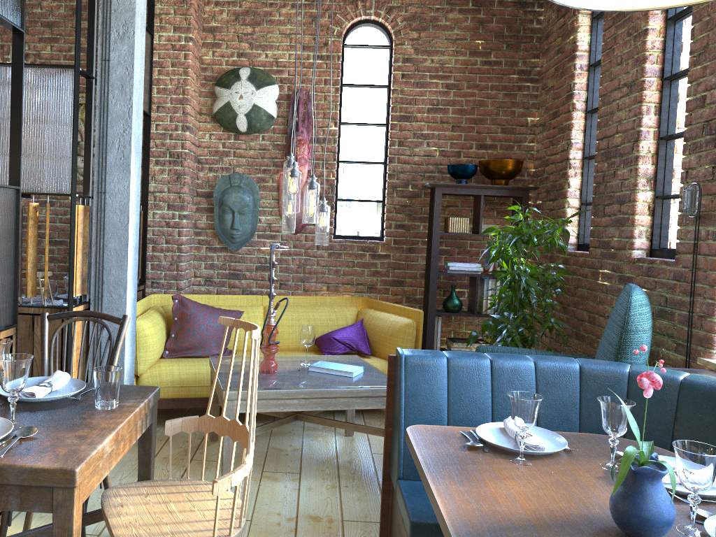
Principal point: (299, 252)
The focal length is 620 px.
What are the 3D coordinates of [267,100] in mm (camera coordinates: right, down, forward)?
(-253, -1189, 4810)

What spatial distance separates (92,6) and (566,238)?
3033 mm

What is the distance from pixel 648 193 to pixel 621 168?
24 centimetres

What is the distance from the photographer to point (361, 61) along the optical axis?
5013mm

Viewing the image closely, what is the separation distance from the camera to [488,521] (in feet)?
4.56

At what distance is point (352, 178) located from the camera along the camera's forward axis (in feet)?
16.6

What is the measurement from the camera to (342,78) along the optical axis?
16.5 feet

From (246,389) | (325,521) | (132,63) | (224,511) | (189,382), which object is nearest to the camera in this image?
(224,511)

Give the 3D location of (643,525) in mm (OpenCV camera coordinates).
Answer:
(722, 572, 1291)

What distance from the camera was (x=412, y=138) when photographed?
4910mm

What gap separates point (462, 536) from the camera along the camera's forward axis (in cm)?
131

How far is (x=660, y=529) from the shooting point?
1291mm

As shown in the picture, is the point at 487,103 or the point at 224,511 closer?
the point at 224,511

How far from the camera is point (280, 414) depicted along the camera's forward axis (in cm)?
349

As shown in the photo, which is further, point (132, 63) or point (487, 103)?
point (487, 103)

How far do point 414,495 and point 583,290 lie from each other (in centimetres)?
225

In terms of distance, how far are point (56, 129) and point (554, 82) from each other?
135 inches

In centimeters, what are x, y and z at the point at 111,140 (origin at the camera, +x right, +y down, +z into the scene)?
(-106, -63, 346)

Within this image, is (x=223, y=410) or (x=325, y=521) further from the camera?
(x=325, y=521)

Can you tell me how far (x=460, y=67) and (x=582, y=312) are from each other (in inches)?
84.8

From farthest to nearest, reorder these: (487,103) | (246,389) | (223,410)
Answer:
(487,103), (246,389), (223,410)

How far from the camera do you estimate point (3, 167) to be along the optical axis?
3.24 metres

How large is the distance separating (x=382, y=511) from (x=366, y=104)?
11.0 feet
